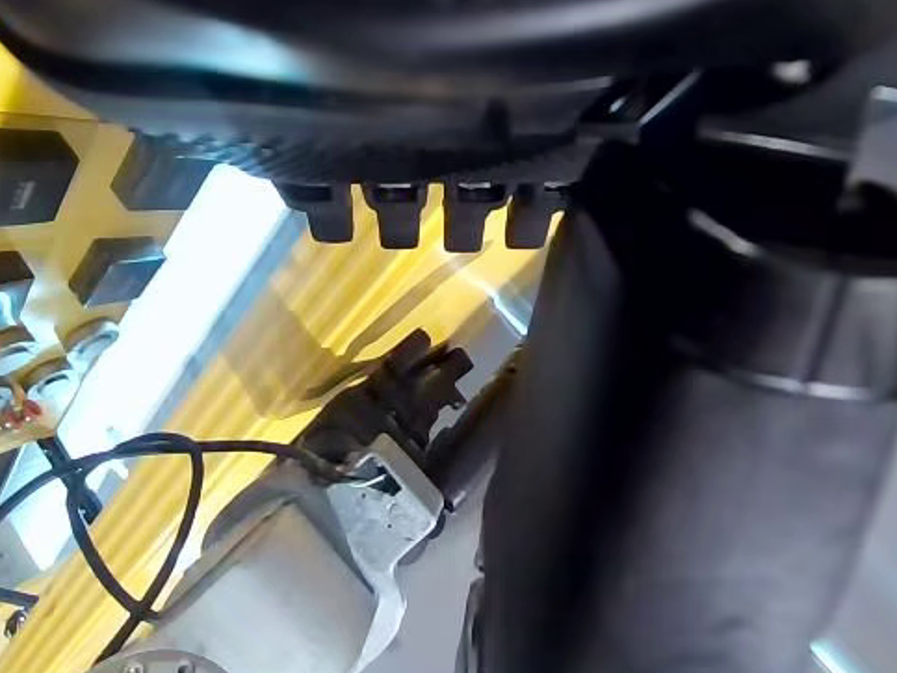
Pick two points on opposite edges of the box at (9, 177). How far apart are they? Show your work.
True span ≈ 11.7 cm
Edges: (7, 226), (12, 131)
Span in the image = √((12 − 7)² + (226 − 131)²) = 95 px
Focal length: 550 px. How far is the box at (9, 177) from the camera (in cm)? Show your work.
Distance from the camera = focal length × true span ÷ span in the image = 550 × 11.7 ÷ 95 = 67.7 cm
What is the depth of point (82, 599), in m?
0.442
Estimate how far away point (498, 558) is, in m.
0.071
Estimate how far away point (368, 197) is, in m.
0.137
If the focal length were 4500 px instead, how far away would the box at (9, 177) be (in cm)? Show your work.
Distance from the camera = focal length × true span ÷ span in the image = 4500 × 11.7 ÷ 95 = 554.2 cm
